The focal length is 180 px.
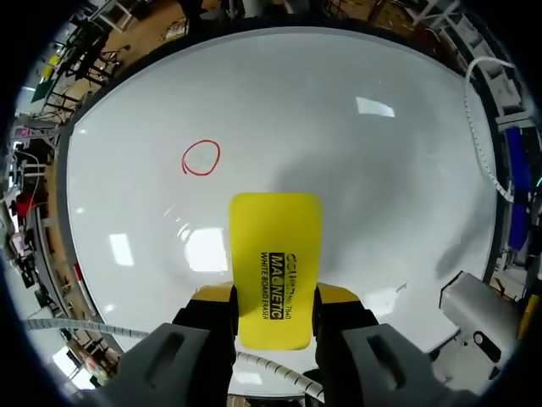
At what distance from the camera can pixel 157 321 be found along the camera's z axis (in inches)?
7.22

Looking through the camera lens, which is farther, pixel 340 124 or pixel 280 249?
pixel 340 124

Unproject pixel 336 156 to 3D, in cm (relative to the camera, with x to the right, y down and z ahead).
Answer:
(5.5, -4.6, 14.9)

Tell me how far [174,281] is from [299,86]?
0.248 m

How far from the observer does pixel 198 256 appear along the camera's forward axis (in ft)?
0.545

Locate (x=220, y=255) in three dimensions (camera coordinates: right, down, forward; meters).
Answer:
(-0.054, 0.047, 0.165)

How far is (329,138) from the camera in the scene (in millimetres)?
147

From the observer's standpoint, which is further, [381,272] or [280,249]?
[381,272]

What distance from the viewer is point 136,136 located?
155 millimetres

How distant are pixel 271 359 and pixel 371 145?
0.288 m

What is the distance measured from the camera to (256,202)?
0.086 m

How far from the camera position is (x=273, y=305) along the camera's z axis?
8.8 cm

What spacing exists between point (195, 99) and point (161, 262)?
0.603ft

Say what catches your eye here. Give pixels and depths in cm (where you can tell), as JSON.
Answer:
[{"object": "clean ring", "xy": [201, 158]}, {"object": "glossy white board", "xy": [381, 170], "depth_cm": 14.8}]

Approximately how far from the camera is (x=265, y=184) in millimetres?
155

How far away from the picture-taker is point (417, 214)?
15.1 cm
